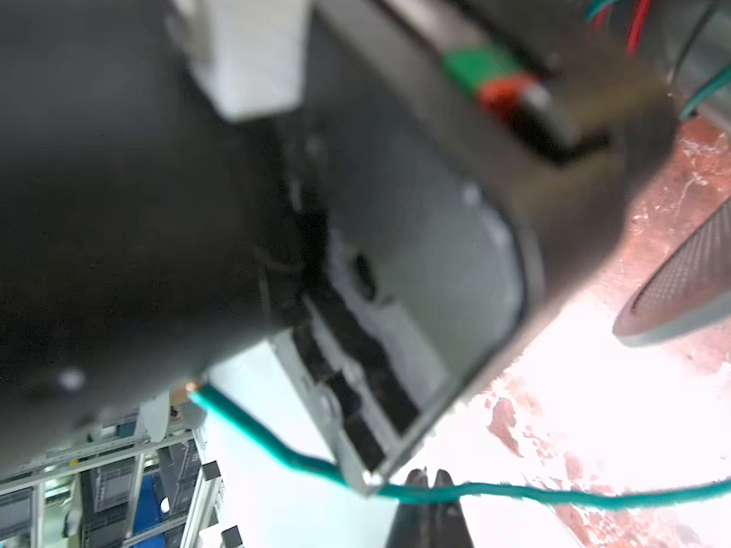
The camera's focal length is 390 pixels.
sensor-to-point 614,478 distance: 21.7 centimetres
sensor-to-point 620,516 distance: 21.5 centimetres
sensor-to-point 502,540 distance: 28.1 centimetres
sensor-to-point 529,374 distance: 26.1 centimetres
